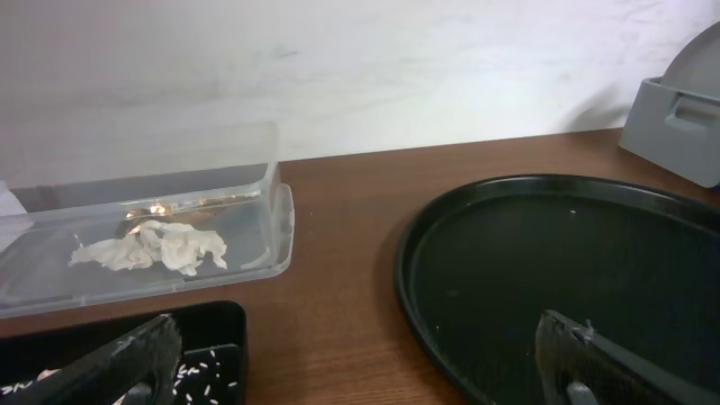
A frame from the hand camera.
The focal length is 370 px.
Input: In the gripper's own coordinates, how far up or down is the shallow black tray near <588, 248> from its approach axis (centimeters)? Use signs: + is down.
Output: 13.6
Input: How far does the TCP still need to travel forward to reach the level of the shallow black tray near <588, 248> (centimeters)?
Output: 24.7
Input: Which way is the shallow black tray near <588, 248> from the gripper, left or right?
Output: right
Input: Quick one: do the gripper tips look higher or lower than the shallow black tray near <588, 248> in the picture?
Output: lower
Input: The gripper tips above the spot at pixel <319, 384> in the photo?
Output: yes
